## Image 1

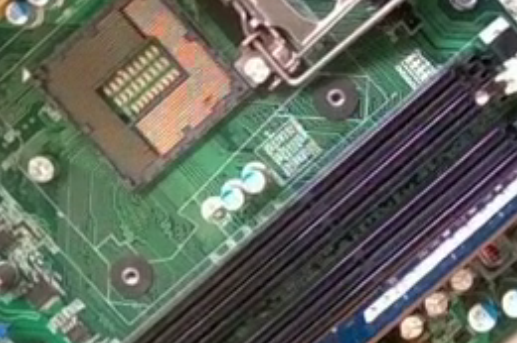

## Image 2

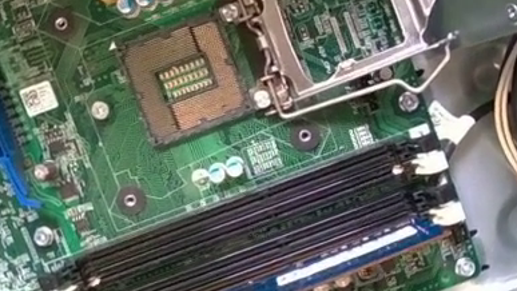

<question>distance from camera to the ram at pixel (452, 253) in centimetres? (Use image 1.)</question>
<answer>18.6</answer>
